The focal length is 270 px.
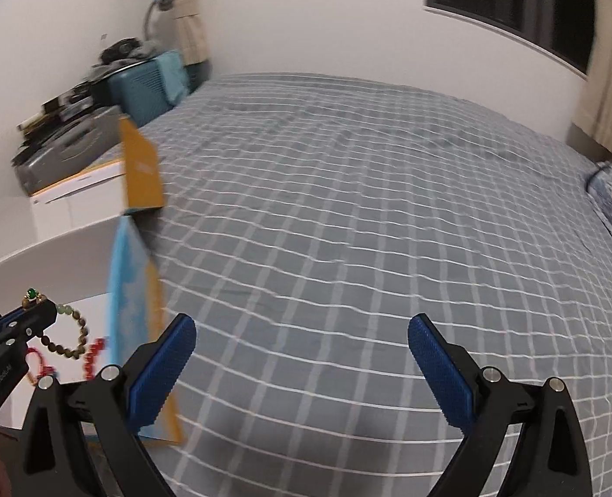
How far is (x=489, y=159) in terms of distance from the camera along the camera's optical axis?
2.132ft

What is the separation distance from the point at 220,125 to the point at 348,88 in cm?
50.2

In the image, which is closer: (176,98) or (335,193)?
(335,193)

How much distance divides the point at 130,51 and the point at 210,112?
52.1 centimetres

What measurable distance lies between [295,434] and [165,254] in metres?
0.308

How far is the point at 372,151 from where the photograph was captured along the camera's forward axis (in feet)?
2.079

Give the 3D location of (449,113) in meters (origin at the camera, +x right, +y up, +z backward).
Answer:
(0.497, 0.463, -0.746)

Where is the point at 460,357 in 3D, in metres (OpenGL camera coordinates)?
(0.053, -0.038, -0.075)

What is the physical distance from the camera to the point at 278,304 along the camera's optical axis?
0.323 m

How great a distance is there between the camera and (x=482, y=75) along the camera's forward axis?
73.3 centimetres

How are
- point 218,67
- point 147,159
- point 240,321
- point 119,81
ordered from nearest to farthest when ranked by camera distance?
point 240,321
point 147,159
point 119,81
point 218,67

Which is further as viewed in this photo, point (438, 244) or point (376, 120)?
point (376, 120)

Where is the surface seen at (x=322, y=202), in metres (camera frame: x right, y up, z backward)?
(0.030, 0.081, -0.473)

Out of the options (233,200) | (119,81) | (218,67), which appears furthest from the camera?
(218,67)

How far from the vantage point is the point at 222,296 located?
0.323 meters

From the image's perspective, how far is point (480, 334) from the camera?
0.929 ft

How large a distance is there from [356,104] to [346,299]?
754 mm

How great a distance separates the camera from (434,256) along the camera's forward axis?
379mm

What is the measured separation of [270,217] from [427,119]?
663mm

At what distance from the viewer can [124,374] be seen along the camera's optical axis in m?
0.063

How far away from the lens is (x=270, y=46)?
92.2 cm

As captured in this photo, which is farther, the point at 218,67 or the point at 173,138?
the point at 218,67

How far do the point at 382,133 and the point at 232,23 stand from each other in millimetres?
886
